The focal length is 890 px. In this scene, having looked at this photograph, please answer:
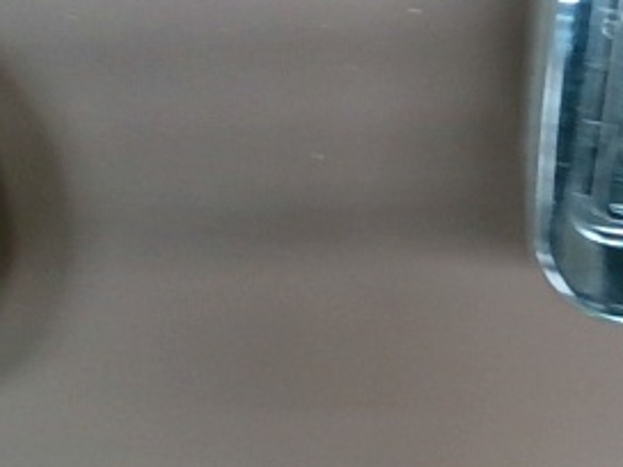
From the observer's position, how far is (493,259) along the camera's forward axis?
556 mm

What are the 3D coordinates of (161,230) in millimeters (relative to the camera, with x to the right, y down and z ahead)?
(-94, -3, 597)

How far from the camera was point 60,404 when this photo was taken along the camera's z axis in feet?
2.15

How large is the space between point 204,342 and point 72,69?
19.4 centimetres

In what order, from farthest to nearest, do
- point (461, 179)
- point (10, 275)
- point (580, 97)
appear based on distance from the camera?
1. point (10, 275)
2. point (461, 179)
3. point (580, 97)

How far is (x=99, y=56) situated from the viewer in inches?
22.32

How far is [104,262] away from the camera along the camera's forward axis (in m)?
0.61

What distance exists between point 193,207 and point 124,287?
0.252ft

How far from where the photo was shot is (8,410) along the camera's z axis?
0.67m

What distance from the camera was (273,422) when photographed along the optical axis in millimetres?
625

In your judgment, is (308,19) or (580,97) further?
(308,19)

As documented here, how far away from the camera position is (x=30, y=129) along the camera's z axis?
593 mm

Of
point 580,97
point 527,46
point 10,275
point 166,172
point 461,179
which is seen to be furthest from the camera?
point 10,275

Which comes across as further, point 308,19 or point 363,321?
point 363,321

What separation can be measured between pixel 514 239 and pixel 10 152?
326 mm

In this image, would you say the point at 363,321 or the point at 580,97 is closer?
the point at 580,97

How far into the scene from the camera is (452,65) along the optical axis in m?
0.52

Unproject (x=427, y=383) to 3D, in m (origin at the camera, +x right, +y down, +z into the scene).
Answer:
(0.078, 0.101, 0.594)

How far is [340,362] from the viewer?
601 mm

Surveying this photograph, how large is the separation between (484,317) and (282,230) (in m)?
0.14

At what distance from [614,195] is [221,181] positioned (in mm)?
288

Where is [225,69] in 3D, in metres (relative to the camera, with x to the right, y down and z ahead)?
(-0.050, -0.100, 0.553)

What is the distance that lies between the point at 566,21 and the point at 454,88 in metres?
0.19
